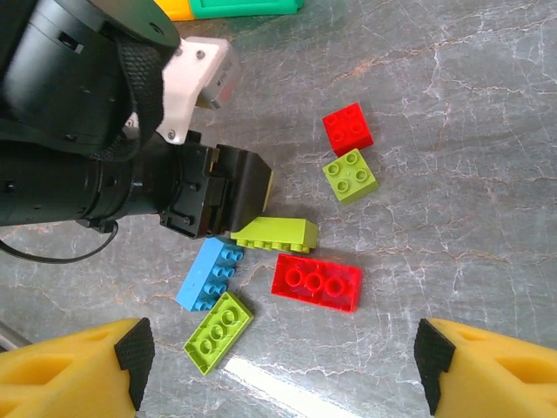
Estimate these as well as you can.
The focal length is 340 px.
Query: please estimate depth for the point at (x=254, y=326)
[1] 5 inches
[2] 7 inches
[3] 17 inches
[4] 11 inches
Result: 4
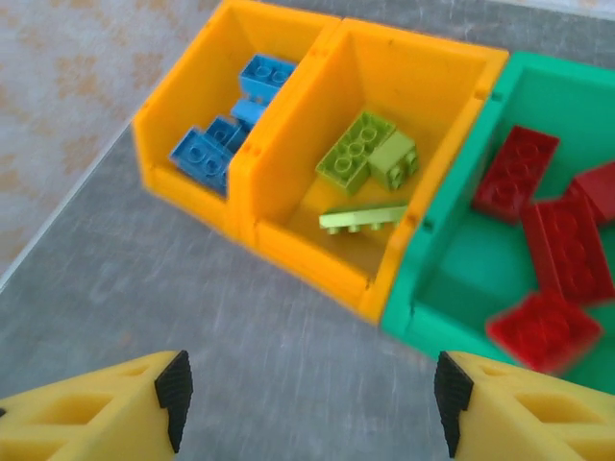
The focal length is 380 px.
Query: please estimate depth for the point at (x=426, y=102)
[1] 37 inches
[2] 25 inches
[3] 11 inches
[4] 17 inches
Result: 3
